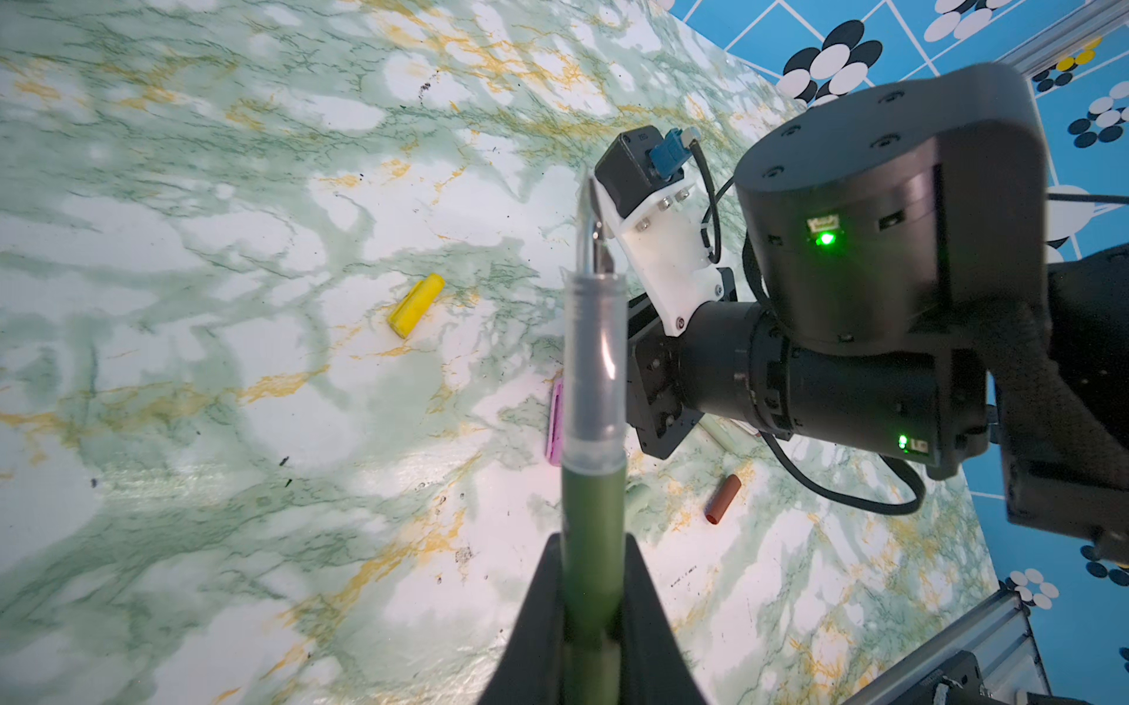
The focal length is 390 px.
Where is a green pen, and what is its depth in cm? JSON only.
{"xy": [593, 568], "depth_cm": 6.6}
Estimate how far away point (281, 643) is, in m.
0.172
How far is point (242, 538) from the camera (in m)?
0.174
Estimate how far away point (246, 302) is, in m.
0.198
